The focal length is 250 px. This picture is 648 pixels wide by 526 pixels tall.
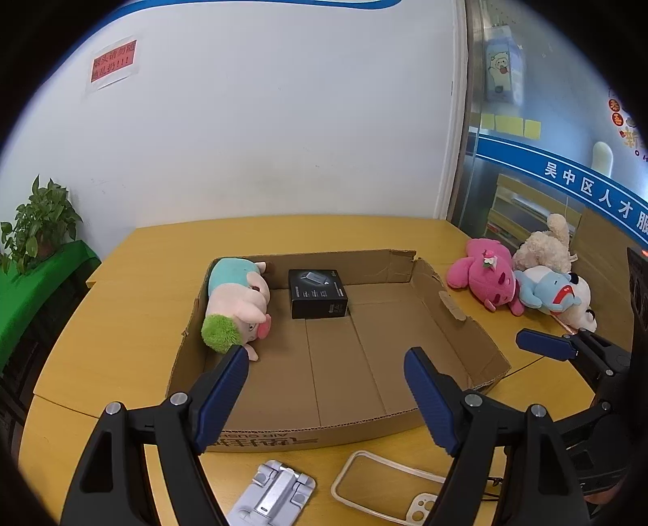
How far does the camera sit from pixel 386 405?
1.010 ft

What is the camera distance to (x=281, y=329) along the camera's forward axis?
419 millimetres

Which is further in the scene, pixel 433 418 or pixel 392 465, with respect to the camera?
pixel 392 465

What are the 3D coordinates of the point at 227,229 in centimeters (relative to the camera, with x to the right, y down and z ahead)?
(-32.9, -17.2, 78.0)

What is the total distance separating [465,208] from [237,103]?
3.412 ft

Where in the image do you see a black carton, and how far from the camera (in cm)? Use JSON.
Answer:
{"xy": [318, 293], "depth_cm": 44.0}

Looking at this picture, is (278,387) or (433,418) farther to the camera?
(278,387)

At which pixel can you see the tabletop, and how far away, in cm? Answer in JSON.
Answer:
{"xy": [134, 283], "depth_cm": 49.3}

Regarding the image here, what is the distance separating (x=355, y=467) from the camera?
0.779 feet

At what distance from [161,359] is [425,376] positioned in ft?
1.345

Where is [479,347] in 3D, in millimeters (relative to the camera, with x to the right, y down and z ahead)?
(247, 108, 335)

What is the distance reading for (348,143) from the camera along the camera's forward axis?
0.801 m

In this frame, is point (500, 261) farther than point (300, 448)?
Yes

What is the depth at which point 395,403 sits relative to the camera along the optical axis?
0.311 meters

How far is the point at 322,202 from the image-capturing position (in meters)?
0.916

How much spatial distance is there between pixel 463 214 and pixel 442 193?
0.151 meters

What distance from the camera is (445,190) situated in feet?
3.180

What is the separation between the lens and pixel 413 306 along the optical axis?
49.3cm

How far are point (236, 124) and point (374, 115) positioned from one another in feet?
1.611
